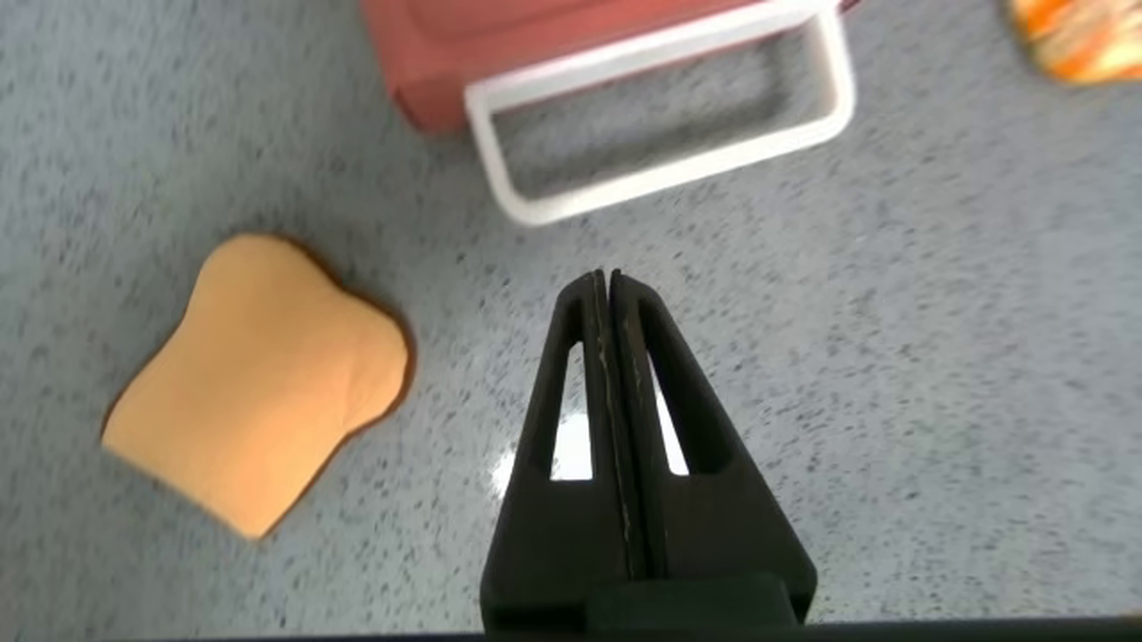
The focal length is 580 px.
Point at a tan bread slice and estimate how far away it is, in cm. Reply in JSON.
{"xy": [275, 371], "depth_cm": 23.5}
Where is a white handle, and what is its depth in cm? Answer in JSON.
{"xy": [620, 59], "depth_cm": 20.9}
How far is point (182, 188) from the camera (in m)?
0.25
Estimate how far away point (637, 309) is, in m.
0.11
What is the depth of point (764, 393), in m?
0.28
